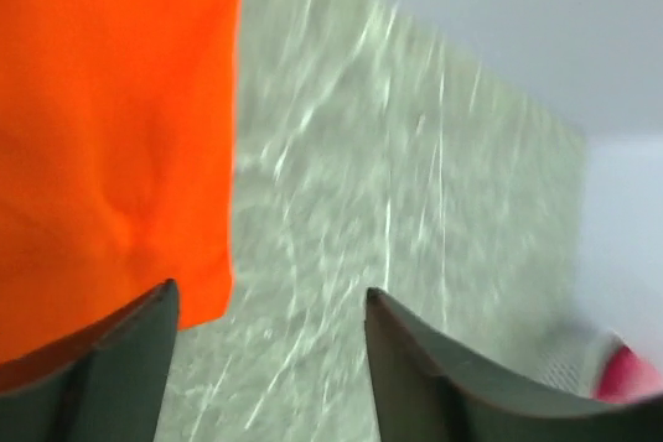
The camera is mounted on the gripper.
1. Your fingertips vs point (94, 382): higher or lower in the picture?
Higher.
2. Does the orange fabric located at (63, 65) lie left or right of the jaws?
Left.
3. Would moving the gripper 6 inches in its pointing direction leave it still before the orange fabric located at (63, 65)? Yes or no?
No.
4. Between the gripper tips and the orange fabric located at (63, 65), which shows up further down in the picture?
The gripper tips.
